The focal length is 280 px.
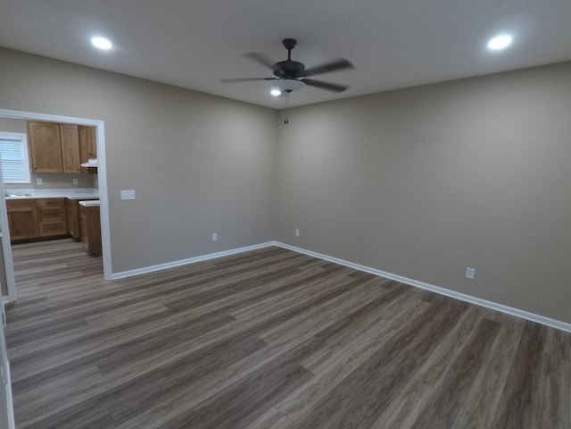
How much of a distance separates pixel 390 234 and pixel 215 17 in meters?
3.51

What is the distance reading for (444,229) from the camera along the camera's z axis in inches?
149

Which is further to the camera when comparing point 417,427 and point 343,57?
point 343,57

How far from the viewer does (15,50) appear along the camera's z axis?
3.03 m

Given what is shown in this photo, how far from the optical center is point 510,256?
331 centimetres

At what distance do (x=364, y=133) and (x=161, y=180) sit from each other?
126 inches

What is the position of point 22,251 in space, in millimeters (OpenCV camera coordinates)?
(-4771, 672, 5160)

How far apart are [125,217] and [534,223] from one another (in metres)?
5.09

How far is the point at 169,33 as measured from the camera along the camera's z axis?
99.6 inches

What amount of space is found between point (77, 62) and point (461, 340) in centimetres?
517

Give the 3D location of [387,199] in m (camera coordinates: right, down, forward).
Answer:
(1.54, -0.22, 4.29)

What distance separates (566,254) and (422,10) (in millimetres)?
2878

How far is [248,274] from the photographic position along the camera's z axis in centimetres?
432

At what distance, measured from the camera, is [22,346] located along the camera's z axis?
2461 millimetres

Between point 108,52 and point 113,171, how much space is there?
147cm

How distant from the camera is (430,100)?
148 inches

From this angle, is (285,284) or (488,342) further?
(285,284)

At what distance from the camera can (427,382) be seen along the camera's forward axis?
220 cm

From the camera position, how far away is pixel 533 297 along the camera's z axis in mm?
3193

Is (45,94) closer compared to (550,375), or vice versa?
(550,375)

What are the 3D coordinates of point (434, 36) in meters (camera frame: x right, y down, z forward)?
(1.28, -1.52, 2.43)

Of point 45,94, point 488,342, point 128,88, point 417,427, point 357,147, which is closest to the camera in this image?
point 417,427

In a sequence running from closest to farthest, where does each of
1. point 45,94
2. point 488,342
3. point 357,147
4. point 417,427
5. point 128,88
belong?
point 417,427
point 488,342
point 45,94
point 128,88
point 357,147
